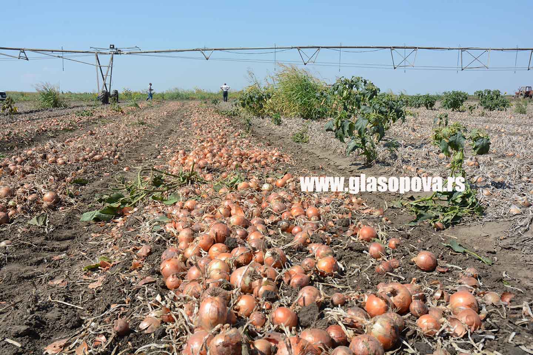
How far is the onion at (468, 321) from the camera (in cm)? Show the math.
Opposite edges: (459, 310), (479, 327)
Physical size ≈ 14.0 cm
Size in the image = √((479 − 459)² + (327 − 310)²) = 26 px
Focal length ≈ 340 px
Depth = focal length × physical size ÷ size in the image = 340 × 14.0 ÷ 26 = 183.1 cm
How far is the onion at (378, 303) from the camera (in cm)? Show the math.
Opposite edges: (364, 304), (389, 304)
Physical size ≈ 13.2 cm
Size in the image = 389 − 364 = 25 px
Depth = focal length × physical size ÷ size in the image = 340 × 13.2 ÷ 25 = 179.5 cm
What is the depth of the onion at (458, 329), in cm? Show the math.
Opposite edges: (457, 318), (457, 337)
Physical size ≈ 9.8 cm
Size in the image = 337 − 318 = 19 px
Depth = focal length × physical size ÷ size in the image = 340 × 9.8 ÷ 19 = 175.4 cm
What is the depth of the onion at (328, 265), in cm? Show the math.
Opposite edges: (316, 265), (338, 265)
Physical size ≈ 14.7 cm
Size in the image = 338 − 316 = 22 px
Depth = focal length × physical size ÷ size in the image = 340 × 14.7 ÷ 22 = 227.2 cm
